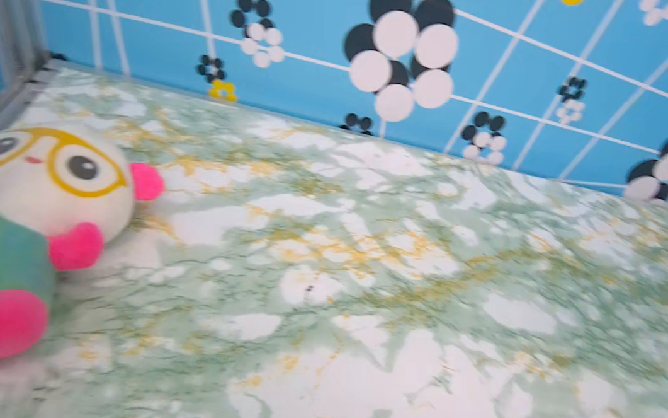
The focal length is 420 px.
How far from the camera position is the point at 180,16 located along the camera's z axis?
1.745 ft

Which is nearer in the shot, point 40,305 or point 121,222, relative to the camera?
point 40,305

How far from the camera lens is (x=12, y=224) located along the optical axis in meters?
0.302

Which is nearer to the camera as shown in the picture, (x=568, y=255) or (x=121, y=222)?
(x=121, y=222)

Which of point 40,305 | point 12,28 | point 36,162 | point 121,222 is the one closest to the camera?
point 40,305

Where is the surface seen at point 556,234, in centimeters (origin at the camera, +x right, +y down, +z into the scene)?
(29.8, 3.1, 55.2)

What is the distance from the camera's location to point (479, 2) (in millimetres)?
515

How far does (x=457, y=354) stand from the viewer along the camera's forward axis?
0.393 meters

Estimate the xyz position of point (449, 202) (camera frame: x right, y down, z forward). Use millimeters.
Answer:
(151, -8, 541)

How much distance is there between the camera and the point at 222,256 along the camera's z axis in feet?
1.327

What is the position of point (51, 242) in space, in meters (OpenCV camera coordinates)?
(-0.203, 0.022, 0.315)

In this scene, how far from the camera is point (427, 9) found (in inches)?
20.51

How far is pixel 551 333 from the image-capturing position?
43.7 centimetres

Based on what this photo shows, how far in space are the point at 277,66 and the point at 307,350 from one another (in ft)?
1.184

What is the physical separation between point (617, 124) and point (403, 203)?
1.211 feet

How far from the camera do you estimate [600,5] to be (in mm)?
513

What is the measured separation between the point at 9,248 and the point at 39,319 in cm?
5.4

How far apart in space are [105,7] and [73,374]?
411 millimetres

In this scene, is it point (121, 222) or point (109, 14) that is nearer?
point (121, 222)

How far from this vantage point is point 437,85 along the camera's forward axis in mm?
582

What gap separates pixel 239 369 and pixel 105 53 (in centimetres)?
44.0

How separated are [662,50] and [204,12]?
0.597m

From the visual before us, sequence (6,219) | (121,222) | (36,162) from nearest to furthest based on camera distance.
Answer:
(6,219) < (36,162) < (121,222)
